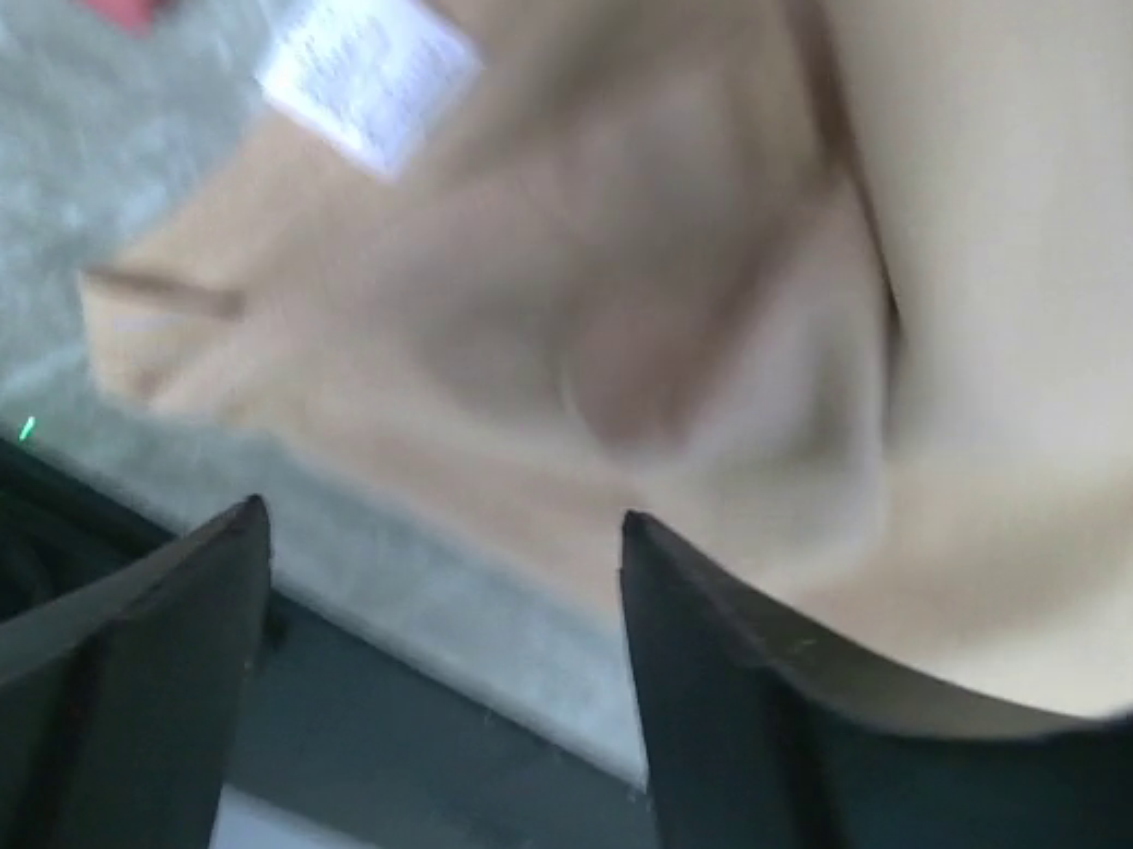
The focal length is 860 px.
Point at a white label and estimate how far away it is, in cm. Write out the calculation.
Pixel: (372, 68)
Endpoints: (302, 17), (436, 123)
Size in the image = √((436 − 302)² + (123 − 17)²) = 171 px
Physical size ≈ 3.1 cm
Distance from the camera = focal length × physical size / size in the image = 860 × 3.1 / 171 = 15.6 cm
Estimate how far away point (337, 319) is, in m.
0.189
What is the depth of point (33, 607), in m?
0.246
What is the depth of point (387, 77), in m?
0.157
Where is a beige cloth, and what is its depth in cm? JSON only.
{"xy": [618, 304], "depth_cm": 18.9}
